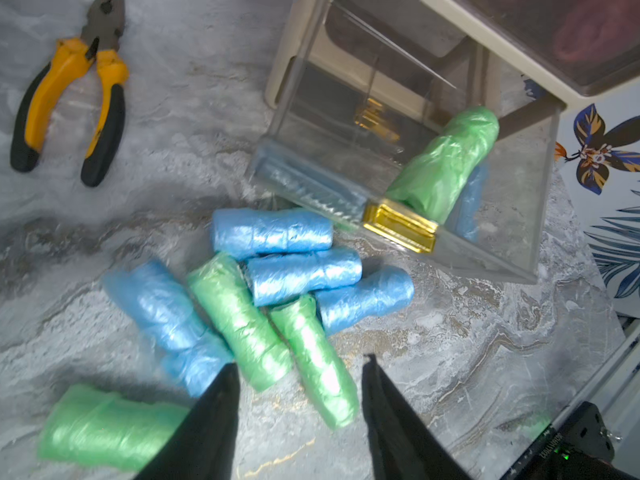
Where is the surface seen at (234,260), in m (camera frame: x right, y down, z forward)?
(-0.069, 0.015, 0.211)

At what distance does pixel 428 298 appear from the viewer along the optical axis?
12.67 inches

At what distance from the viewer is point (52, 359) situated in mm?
183

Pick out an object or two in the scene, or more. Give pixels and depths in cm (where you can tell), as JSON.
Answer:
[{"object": "open drawer", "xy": [315, 191]}, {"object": "tabletop", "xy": [465, 353], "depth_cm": 33.3}]

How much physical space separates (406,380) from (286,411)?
132mm

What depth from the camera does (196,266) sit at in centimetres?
22.6

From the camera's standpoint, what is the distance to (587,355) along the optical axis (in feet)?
1.382

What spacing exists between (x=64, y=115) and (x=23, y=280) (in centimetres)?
12.3

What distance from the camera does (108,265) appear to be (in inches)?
7.90

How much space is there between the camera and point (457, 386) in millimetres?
322

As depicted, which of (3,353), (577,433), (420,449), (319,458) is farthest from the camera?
(577,433)

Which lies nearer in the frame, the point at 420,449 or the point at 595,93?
the point at 420,449

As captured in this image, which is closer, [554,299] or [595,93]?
[595,93]

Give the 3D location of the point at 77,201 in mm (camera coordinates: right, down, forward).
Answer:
(-190, -28, 196)

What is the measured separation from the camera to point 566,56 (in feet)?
0.551

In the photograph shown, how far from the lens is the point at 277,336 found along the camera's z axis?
0.222 metres

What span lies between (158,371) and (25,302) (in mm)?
103

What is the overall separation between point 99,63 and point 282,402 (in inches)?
11.95
